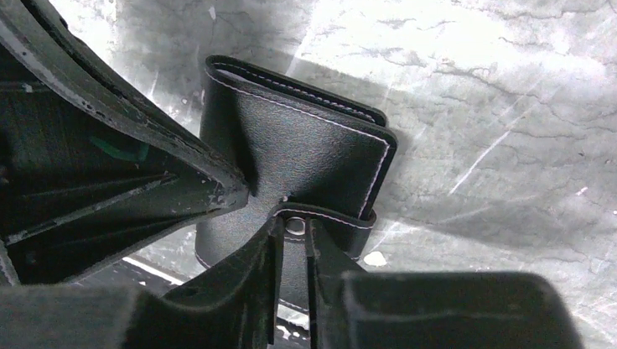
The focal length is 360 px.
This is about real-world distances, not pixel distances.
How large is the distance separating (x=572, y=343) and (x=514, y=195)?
0.374 feet

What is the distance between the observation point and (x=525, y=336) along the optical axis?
3.0cm

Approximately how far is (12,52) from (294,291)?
0.14 metres

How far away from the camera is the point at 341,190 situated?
0.14 m

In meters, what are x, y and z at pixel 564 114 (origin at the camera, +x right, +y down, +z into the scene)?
(0.080, -0.019, 0.113)

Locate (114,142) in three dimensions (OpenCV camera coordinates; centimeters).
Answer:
(-5.5, -0.9, 10.2)

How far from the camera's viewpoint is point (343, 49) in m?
0.13

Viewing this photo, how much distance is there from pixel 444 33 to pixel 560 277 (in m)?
0.10

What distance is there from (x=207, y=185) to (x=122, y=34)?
83mm

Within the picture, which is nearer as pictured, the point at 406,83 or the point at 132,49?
the point at 406,83

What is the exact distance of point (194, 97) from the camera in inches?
6.33

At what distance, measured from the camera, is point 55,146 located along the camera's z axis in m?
0.09

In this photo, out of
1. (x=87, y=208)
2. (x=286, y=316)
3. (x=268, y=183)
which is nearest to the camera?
(x=87, y=208)

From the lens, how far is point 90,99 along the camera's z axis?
0.280ft

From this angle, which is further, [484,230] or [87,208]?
[484,230]

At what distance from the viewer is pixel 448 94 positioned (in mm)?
123

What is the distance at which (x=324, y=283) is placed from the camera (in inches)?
3.17

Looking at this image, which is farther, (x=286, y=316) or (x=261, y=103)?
(x=286, y=316)

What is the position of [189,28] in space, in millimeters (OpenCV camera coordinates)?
(-48, -58, 145)

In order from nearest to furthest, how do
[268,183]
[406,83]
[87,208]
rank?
[87,208], [406,83], [268,183]

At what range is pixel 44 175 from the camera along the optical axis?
9.4 cm

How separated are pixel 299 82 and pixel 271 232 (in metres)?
0.06

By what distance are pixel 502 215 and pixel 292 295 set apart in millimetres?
102
